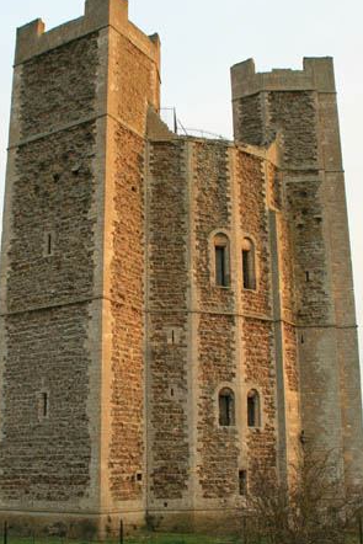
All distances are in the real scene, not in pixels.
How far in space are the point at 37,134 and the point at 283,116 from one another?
884cm

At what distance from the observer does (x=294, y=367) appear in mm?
22480

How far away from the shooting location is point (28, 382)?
19.4 metres

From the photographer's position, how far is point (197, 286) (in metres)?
20.6

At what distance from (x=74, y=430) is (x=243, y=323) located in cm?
607

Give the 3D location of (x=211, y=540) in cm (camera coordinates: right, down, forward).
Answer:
(71, 643, 1661)

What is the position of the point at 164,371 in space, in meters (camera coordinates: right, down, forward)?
(-0.49, 2.82, 19.83)

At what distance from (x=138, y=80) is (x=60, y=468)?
11.9m

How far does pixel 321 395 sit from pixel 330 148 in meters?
8.73

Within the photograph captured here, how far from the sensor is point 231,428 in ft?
65.3

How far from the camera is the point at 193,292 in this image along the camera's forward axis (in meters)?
20.4

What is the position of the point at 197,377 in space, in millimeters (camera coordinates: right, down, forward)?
(454, 2985, 19798)

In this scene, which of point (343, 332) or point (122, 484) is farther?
point (343, 332)

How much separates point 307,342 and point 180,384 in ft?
17.5

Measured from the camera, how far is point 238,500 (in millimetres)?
19179

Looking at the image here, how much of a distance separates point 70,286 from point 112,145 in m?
4.20

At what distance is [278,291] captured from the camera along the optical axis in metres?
22.2

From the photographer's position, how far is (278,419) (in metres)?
21.2

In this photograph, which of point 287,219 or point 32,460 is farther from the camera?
point 287,219

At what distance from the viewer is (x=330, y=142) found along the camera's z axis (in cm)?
2493

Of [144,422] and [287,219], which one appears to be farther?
[287,219]
